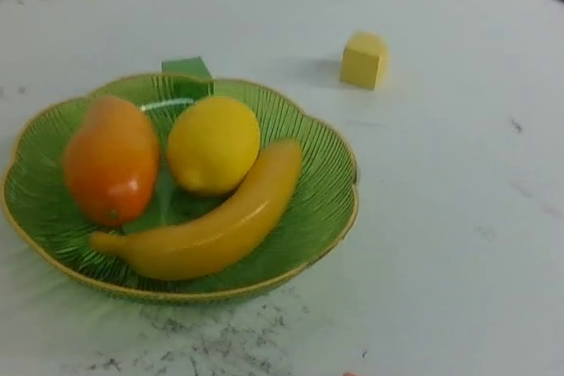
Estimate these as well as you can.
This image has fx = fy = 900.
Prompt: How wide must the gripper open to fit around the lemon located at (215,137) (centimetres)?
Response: About 6.2 cm.

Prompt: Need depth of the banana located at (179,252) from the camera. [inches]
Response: About 23.2 in.

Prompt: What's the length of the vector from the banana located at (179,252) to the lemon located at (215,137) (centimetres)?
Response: About 9.3 cm.

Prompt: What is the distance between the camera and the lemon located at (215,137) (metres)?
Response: About 0.635 m.

